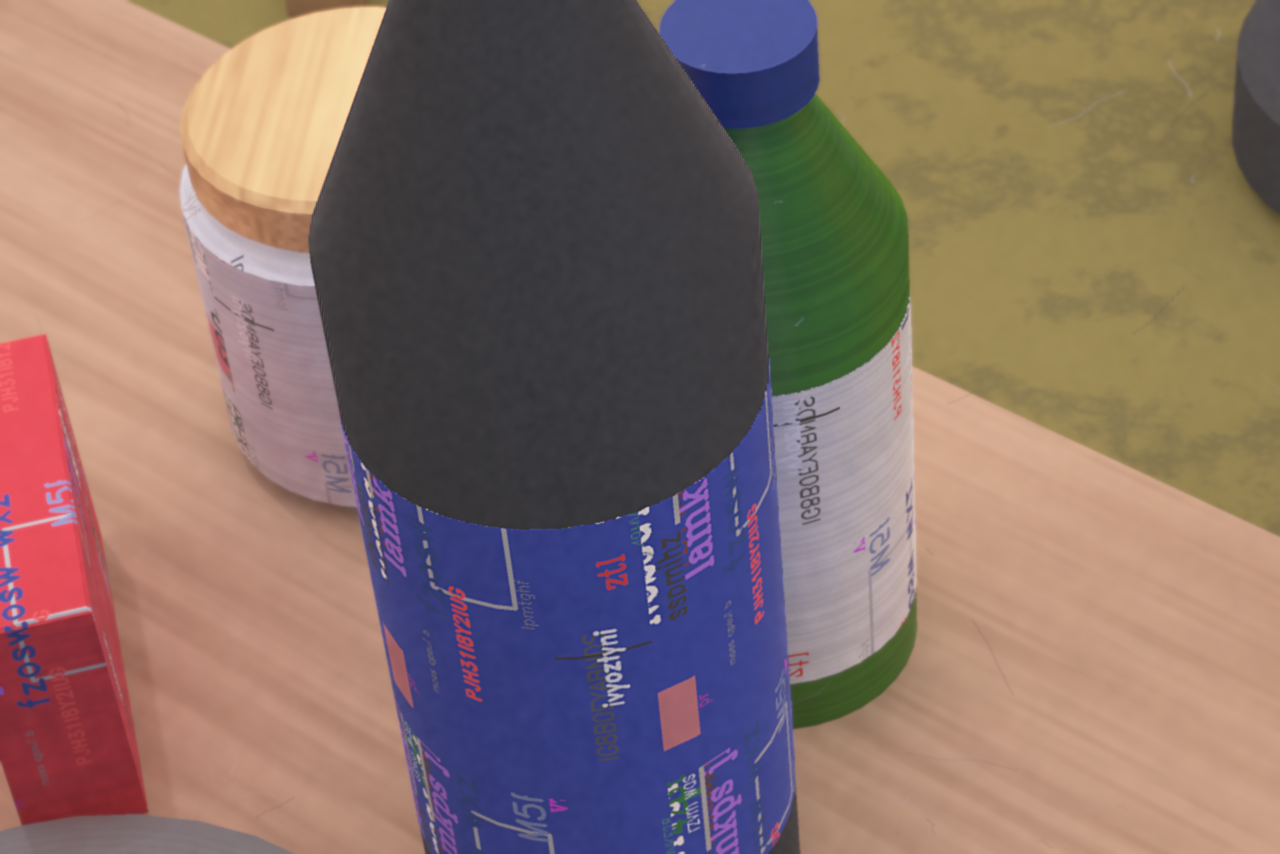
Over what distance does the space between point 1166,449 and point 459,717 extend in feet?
0.783

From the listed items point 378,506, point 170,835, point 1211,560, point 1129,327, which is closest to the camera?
point 378,506

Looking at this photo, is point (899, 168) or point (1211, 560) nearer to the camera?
point (1211, 560)

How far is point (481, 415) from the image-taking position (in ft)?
1.664

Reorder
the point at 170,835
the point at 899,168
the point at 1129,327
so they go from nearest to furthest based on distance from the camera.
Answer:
1. the point at 170,835
2. the point at 1129,327
3. the point at 899,168

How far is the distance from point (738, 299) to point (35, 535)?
0.665 feet

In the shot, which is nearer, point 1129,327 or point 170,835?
point 170,835

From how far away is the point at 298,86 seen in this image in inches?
27.97

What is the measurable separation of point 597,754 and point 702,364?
8.7 cm

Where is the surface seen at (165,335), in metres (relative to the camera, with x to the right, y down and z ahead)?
(-0.120, -0.023, 0.797)

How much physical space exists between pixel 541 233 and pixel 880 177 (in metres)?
0.148

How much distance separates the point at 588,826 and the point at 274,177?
0.183 metres

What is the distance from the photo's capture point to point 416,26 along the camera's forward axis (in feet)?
1.595

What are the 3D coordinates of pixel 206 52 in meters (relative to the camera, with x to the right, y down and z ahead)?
(-0.122, -0.105, 0.883)

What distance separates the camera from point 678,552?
0.536 meters

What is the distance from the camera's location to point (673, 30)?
0.594 m

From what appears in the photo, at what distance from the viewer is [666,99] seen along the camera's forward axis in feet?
1.641

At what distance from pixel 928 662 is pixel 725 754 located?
0.128 metres

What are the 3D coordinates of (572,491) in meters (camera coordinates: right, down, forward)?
(-0.011, 0.011, 0.518)

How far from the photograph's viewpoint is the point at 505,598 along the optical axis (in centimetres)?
53.7

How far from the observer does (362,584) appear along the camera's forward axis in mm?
727

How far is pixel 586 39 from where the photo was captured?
485mm

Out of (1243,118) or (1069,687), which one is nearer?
(1069,687)
